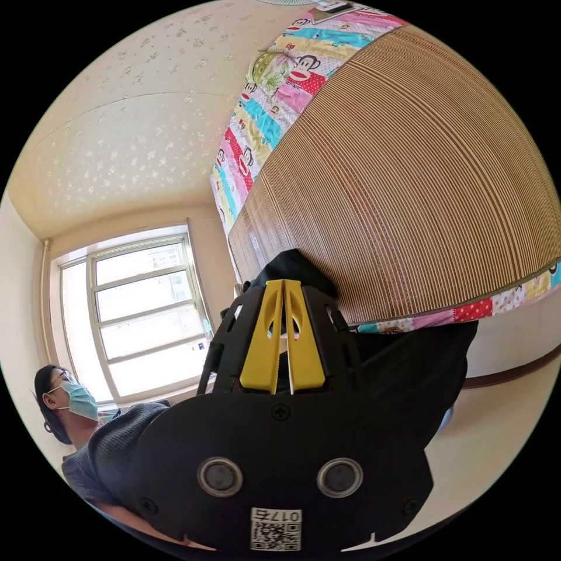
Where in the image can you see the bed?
(274, 94)

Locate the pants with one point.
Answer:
(291,269)

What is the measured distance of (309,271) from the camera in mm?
544

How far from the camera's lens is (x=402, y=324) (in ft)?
1.188

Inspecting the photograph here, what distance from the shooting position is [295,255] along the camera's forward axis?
59.4 centimetres
